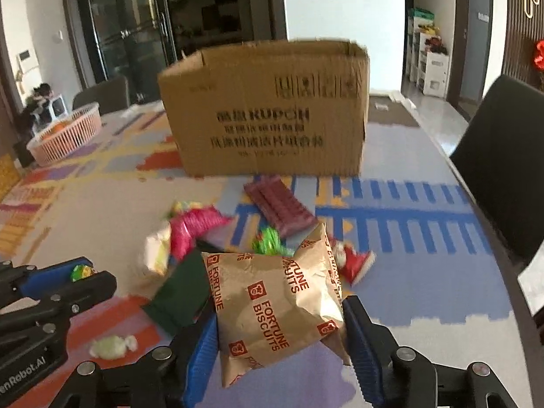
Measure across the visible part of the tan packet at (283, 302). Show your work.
Physical size ≈ 4.8 cm
Opposite edges: (216, 316), (340, 291)
Size in the image = sqrt((340 - 216)^2 + (316 - 291)^2) = 126 px
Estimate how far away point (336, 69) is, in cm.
22.5
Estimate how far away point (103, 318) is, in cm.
20.5
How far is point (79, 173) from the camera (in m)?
0.428
